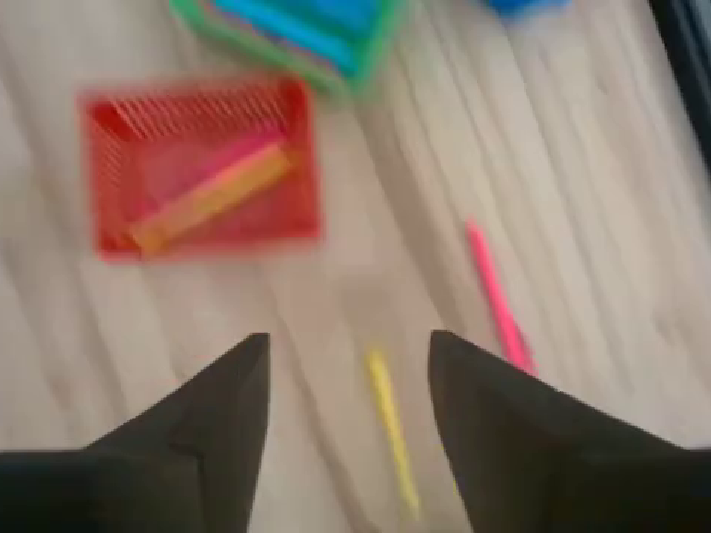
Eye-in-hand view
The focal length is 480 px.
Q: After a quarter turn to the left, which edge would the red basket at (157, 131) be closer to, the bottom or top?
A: bottom
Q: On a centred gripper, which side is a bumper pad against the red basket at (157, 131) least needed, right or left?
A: right
